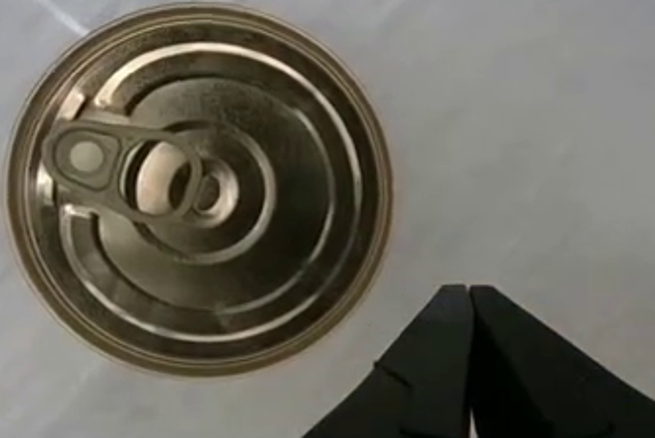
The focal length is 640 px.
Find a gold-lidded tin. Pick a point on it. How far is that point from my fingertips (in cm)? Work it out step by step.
Where the fingertips would meet: pixel (464, 323), depth: about 11.0 cm
Gold-lidded tin: pixel (197, 187), depth: about 14.6 cm
Forward = object depth - fingertip depth = 14.6 - 11.0 = 3.6 cm
Right of the fingertips: about -5.8 cm
Down from the fingertips: about -2.5 cm
Straight-line distance = sqrt(forward^2 + right^2 + down^2) = sqrt(3.6^2 + (-5.8)^2 + (-2.5)^2) = 7.3 cm
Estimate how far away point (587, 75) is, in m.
0.21
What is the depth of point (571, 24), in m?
0.21
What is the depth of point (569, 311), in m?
0.23
